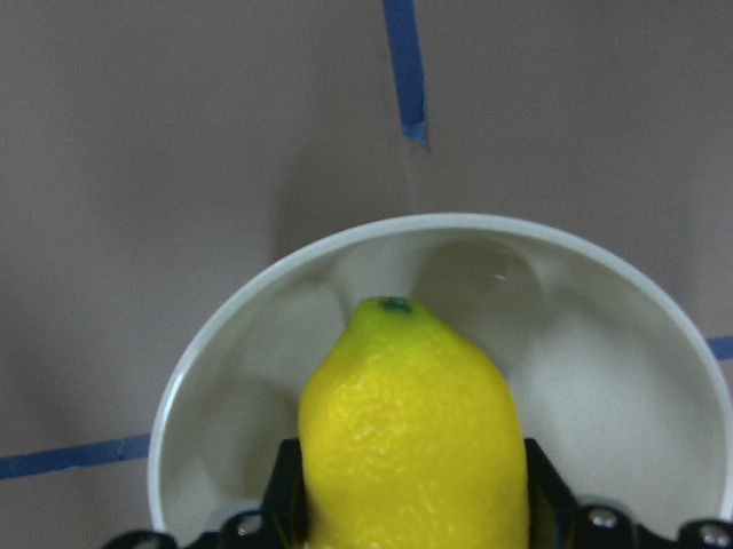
Prompt: What's the distance between the lemon @ column 414, row 435 and the surface at column 557, row 318?
Response: Approx. 9.4 centimetres

Prompt: What's the depth to the lemon @ column 414, row 435?
Response: Approx. 12.6 centimetres

Prompt: Kindly provide the distance between the surface at column 314, row 237 and the surface at column 454, row 309.
Response: Approx. 5.8 centimetres

